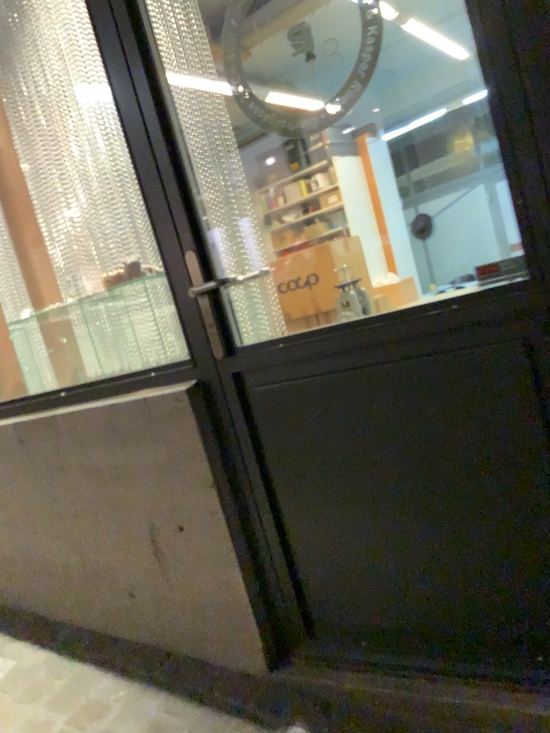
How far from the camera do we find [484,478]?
131 centimetres

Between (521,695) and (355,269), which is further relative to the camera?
(355,269)

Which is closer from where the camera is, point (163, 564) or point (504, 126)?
point (504, 126)

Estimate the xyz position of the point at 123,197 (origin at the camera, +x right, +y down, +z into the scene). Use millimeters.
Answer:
(-597, -639, 2438)

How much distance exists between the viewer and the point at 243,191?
6.99ft

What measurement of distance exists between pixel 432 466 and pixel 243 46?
42.5 inches

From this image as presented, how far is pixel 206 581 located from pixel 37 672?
621mm

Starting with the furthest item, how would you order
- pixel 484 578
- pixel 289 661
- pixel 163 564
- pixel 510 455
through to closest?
pixel 163 564, pixel 289 661, pixel 484 578, pixel 510 455

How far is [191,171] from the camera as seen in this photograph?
1674mm

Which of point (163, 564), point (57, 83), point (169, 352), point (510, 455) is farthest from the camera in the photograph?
point (57, 83)

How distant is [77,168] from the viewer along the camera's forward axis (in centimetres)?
244

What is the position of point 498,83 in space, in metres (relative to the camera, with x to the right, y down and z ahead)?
(0.40, -0.50, 1.11)

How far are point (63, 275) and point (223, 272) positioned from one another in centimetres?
124

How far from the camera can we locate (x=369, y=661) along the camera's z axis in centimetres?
158

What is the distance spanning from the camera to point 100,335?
243 cm

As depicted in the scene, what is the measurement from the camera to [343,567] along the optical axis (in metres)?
1.55

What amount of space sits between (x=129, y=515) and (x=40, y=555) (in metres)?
0.52

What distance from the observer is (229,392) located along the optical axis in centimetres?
160

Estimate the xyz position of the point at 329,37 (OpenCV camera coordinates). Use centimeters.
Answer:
(12, -68, 131)

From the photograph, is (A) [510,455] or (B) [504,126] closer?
(B) [504,126]

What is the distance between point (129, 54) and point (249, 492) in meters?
1.15

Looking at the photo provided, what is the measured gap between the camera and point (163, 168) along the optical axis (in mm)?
1549

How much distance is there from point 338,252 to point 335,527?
2467mm
